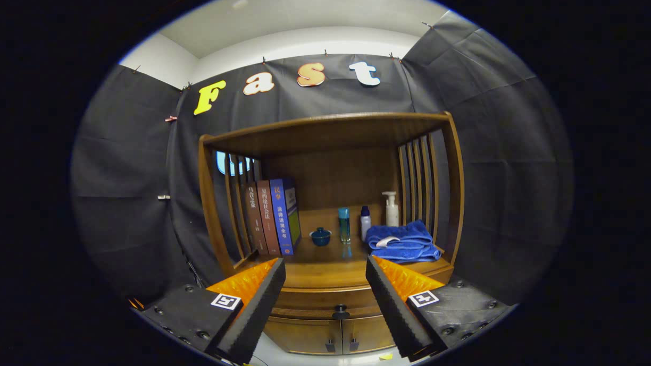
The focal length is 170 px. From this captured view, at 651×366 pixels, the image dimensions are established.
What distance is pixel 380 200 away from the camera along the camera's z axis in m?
0.646

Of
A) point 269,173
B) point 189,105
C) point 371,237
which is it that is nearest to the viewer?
point 371,237

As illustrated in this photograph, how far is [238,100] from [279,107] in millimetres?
313

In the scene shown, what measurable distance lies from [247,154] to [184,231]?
39.44 inches

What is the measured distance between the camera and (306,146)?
1.683 ft

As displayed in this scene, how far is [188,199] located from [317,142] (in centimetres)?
105.7

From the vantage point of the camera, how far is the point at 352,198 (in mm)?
651

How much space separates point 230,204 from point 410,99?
1.226 m

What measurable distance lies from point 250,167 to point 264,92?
28.12 inches

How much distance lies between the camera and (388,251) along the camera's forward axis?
0.361m

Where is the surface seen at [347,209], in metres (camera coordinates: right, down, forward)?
(0.071, 0.096, 0.553)

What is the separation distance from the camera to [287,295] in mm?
292

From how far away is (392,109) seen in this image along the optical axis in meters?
0.939

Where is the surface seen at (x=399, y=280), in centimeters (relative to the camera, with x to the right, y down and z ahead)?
(4.9, 7.2, 8.9)

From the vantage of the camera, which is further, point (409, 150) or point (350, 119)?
point (409, 150)

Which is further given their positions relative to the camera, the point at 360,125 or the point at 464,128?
the point at 464,128

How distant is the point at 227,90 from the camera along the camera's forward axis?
0.916 metres

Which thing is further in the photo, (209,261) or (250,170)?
(209,261)

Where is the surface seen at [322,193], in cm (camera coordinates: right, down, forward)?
(-1.1, 4.4, 65.6)

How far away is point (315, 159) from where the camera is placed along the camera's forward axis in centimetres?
65.9

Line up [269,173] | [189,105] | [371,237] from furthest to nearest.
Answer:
[189,105] > [269,173] > [371,237]

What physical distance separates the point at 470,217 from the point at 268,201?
1027 millimetres

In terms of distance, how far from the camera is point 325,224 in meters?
0.654
